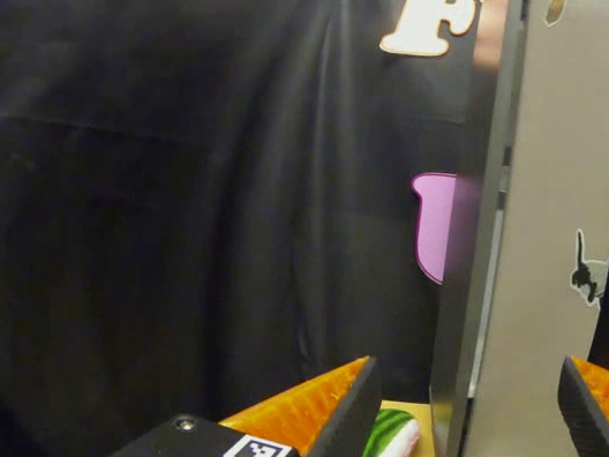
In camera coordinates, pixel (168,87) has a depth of 46.3 centimetres.
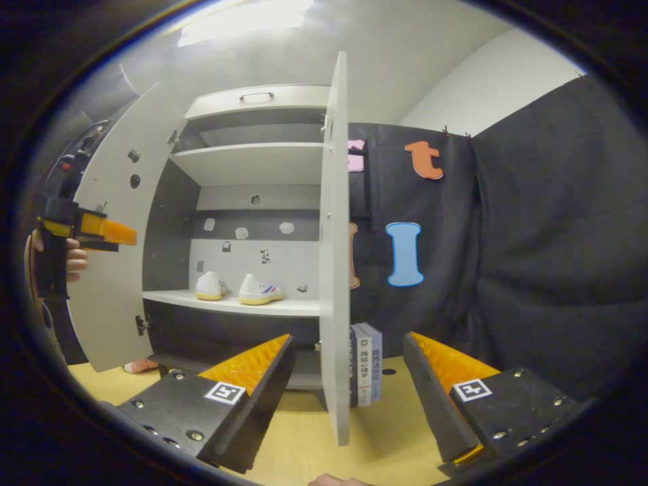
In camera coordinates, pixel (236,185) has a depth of 75.6 centimetres.
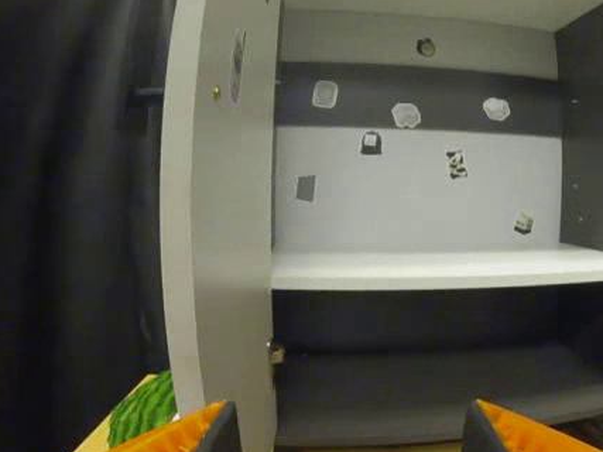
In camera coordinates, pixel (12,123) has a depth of 61.7 centimetres.
